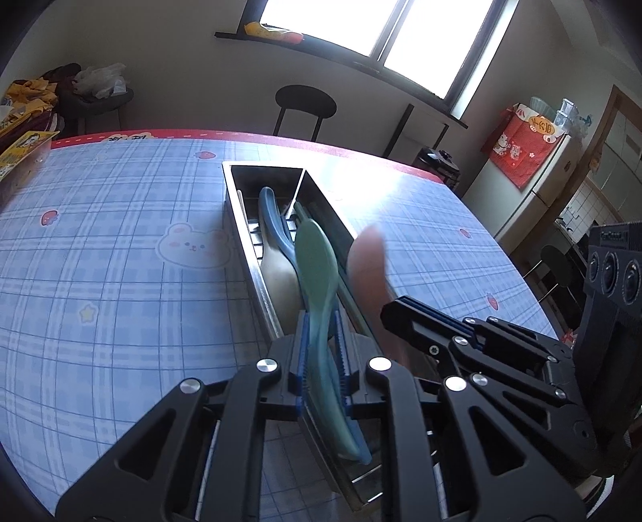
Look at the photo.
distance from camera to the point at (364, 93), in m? 1.03 m.
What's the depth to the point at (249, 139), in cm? 36 cm.
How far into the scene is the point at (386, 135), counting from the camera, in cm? 125 cm.
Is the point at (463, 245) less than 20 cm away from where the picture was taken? Nope.
